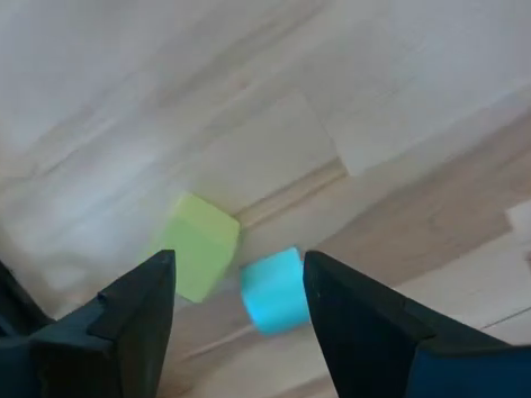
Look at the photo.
1. To get my fingers lined up with the yellow-green block at <201, 246>, which way and how far do I move sideways, in mm?
Left 14 millimeters.
2. To get my fingers lined up with the teal block at <272, 291>, which way and how far do I move sideways, in mm?
Right 16 millimeters.
3. Along the gripper's forward direction, how far do the fingertips have left to the teal block at <272, 291>?
Options: 22 millimeters | 133 millimeters | 73 millimeters | 40 millimeters
40 millimeters
4. What forward distance along the gripper's pointing direction separates the fingertips from the yellow-green block at <201, 246>?
Options: 83 millimeters | 48 millimeters | 28 millimeters | 16 millimeters
28 millimeters
